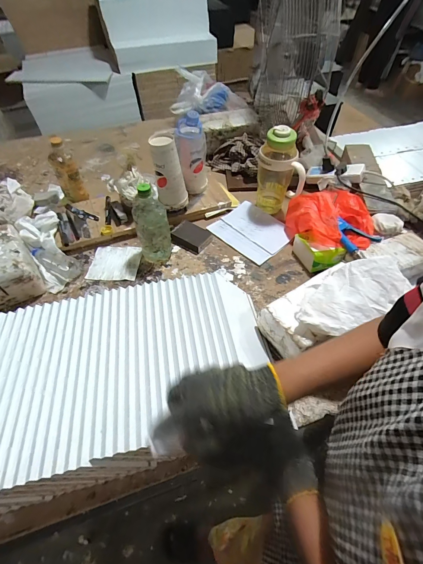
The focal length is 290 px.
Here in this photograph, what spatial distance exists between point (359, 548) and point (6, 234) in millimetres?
848

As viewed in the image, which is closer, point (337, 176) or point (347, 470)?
point (347, 470)

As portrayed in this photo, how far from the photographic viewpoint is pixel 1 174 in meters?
1.008

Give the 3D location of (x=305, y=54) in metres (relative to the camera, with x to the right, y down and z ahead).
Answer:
(0.281, -0.684, 0.866)

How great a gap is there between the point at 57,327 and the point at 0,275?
8.54 inches

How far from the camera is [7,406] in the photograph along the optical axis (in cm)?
45.3

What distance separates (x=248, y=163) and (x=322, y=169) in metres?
0.230

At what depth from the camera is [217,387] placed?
0.345 m

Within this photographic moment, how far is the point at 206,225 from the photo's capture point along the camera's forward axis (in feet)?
2.811

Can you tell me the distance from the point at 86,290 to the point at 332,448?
2.000ft

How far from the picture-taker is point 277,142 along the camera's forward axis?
2.355 ft

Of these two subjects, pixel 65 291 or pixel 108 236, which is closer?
pixel 65 291

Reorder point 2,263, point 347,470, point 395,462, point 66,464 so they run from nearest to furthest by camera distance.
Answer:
point 395,462 < point 347,470 < point 66,464 < point 2,263

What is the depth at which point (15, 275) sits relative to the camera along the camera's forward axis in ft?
2.083

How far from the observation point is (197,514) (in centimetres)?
101.7

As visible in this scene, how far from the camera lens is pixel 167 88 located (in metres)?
2.027

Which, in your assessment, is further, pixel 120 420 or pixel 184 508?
pixel 184 508

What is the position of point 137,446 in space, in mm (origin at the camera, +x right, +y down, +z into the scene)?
(-100, 222, 389)

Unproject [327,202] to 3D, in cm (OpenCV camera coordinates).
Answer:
(31.0, -21.3, 77.2)

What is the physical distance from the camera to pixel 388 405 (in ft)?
0.851

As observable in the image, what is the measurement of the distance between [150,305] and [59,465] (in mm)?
277

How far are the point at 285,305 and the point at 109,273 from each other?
45.0 centimetres

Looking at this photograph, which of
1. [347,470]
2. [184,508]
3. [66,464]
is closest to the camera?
[347,470]
